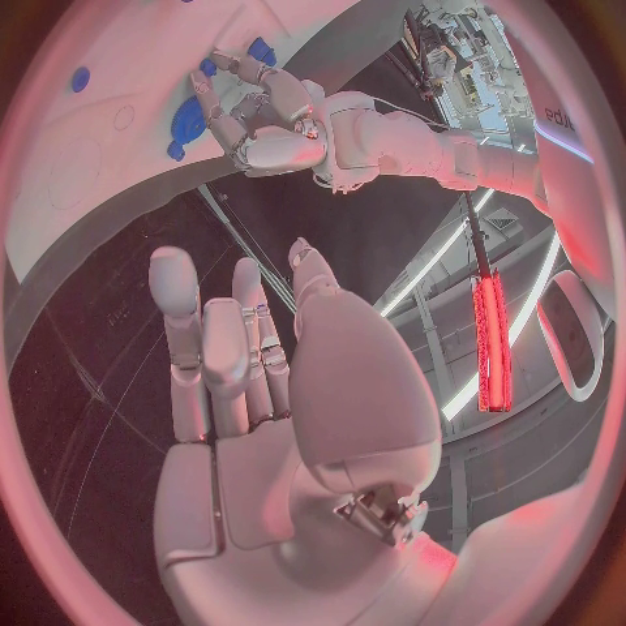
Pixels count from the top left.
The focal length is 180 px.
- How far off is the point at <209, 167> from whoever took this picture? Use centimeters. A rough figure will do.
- Roughly 29 cm.
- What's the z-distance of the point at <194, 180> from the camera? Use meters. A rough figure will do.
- Approximately 0.28 m.
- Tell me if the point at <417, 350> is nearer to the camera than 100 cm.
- no
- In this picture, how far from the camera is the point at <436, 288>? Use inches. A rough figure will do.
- 106 in or so.
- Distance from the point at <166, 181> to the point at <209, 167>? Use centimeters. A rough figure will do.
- Best guess: 12 cm.
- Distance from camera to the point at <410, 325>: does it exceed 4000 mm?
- no
